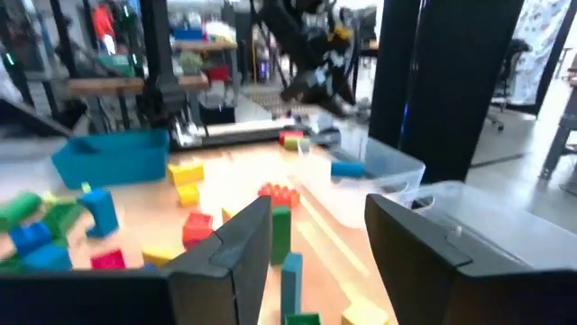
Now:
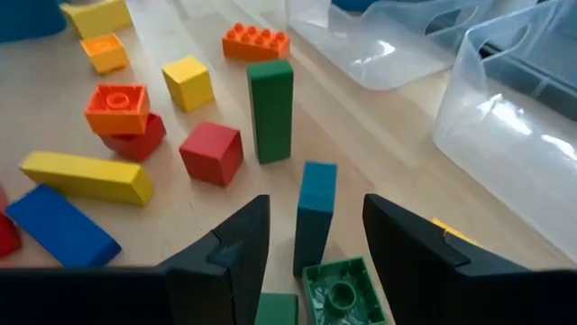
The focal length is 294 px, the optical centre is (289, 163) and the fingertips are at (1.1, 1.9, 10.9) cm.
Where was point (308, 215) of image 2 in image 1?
[286, 274]
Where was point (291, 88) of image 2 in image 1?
[290, 220]
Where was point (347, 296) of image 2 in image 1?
out of view
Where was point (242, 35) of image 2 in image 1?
[270, 189]
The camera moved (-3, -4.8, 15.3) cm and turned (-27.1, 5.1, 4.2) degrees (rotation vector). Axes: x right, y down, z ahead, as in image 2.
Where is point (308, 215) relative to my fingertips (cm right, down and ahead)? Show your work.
Match in image 1: (286, 274)
Lens distortion: small
Corrected for the turn = (286, 274) rotated by (27.1, -5.1, -4.2) degrees = (263, 131)
Parallax in y = 131 - 215 = -84 px
Pixels from centre = 131 - 163 = -32 px
Depth = (focal length * move down - pixels from centre * move ahead) / parallax = (294 * (-4.8) - (-32) * 15.3) / (-84) = (-1411.2 - (-489.6)) / (-84) = -921.6 / (-84) = 11.0 cm
Right of the camera = (x - centre x) * depth / focal length = (308 - 289) * 11.0 / 294 = 0.7 cm
Down from the camera = (y - centre y) * depth / focal length = (215 - 163) * 11.0 / 294 = 1.9 cm
From the fingertips = (right, down, depth) - fingertips = (0.7, 1.9, 11.0) - (1.1, 1.9, 10.9) = (-0.4, 0.0, 0.1) cm
Between the fingers? yes
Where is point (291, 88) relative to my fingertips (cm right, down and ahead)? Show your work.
Match in image 1: (290, 220)
Lens distortion: small
Corrected for the turn = (290, 220) rotated by (27.1, -5.1, -4.2) degrees = (262, 79)
Parallax in x = 262 - 291 = -29 px
Pixels from centre = 262 - 289 = -27 px
Depth = (focal length * move right - pixels from centre * move ahead) / parallax = (294 * (-3) - (-27) * 15.3) / (-29) = (-882 - (-413.1)) / (-29) = -468.9 / (-29) = 16.2 cm
Right of the camera = (x - centre x) * depth / focal length = (291 - 289) * 16.2 / 294 = 0.1 cm
Down from the camera = (y - centre y) * depth / focal length = (88 - 163) * 16.2 / 294 = -4.1 cm
From the fingertips = (right, down, depth) - fingertips = (0.1, -4.1, 16.2) - (1.1, 1.9, 10.9) = (-1.0, -6.0, 5.3) cm
Between the fingers? no
